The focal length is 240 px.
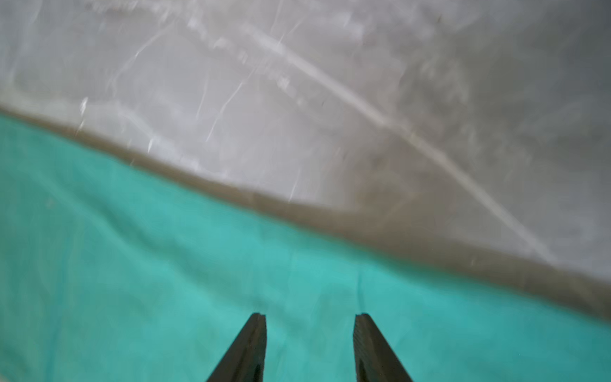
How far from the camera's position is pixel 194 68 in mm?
178

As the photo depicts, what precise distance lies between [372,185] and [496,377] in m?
0.116

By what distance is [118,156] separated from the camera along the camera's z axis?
196 mm

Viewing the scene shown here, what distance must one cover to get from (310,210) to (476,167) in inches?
3.83

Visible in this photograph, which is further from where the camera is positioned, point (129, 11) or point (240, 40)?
point (129, 11)

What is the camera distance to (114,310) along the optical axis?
18.9cm

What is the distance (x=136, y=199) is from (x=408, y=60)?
8.60 inches

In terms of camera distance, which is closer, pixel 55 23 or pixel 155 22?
pixel 155 22

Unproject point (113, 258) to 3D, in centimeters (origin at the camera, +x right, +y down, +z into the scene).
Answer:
(-15.8, 5.2, 19.2)

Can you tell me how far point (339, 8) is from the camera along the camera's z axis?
0.501ft

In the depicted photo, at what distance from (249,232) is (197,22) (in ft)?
0.499

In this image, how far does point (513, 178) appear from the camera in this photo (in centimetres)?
12.9

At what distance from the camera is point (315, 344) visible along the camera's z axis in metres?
0.153

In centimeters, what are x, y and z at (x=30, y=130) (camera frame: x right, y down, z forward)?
(-26.5, -5.4, 22.3)

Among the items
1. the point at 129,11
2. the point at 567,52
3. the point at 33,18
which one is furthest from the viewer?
the point at 33,18

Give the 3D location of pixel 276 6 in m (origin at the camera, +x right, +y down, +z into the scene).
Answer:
(-0.020, -0.118, 0.163)

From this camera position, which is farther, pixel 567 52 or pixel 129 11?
pixel 129 11

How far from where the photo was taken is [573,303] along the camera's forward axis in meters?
0.123

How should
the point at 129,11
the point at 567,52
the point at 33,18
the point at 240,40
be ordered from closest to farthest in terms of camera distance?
the point at 567,52, the point at 240,40, the point at 129,11, the point at 33,18

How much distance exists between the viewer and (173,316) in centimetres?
17.6

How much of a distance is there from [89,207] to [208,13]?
17.9 cm

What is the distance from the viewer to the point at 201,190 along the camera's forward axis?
175 mm

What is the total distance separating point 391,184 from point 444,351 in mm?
93
